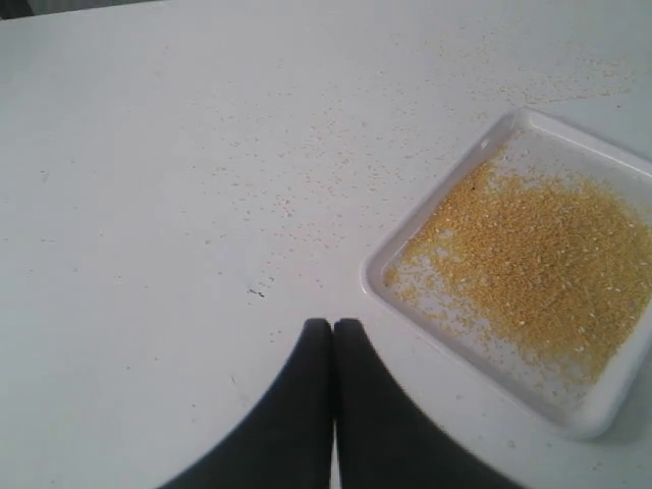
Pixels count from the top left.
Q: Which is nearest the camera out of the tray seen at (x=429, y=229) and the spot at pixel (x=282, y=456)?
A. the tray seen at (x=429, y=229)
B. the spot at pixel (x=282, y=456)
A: B
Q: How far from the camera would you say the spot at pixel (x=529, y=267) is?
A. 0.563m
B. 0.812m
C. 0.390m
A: C
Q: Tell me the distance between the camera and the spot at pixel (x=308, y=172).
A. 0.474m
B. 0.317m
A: A
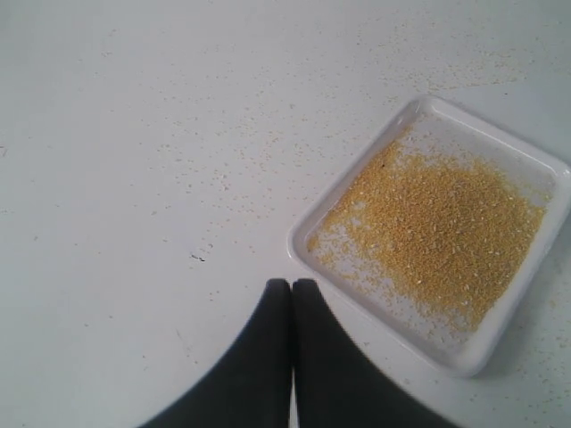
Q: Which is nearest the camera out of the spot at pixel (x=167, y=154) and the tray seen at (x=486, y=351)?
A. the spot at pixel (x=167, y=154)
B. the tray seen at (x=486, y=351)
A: B
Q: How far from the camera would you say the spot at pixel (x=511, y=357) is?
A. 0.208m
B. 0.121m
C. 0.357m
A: C
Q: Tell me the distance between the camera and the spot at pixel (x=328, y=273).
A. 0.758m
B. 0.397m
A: B
